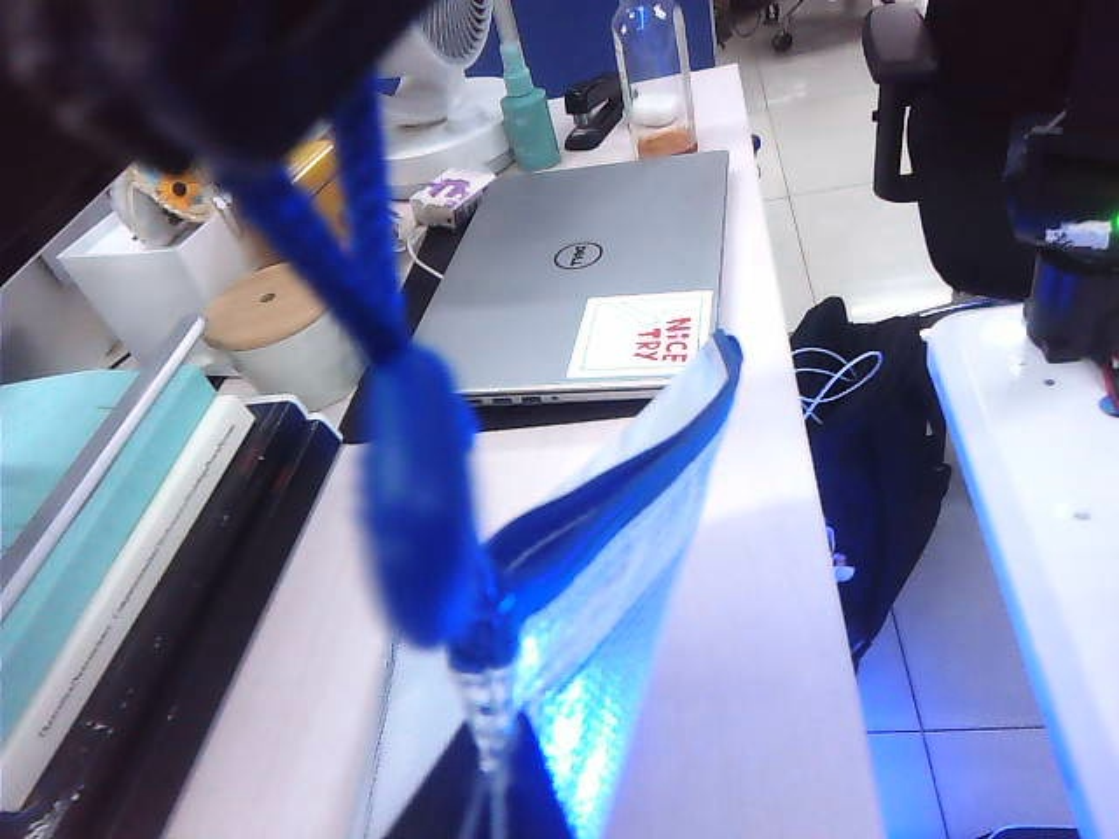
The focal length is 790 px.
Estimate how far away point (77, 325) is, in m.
0.688
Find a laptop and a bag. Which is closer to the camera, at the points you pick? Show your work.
Laptop: pixel (577, 296), depth ≈ 59.4 cm
Bag: pixel (871, 409), depth ≈ 115.0 cm
Depths: 59.4 < 115.0
Closer to the camera: laptop
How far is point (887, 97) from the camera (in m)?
1.099
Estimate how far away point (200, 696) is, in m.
0.406
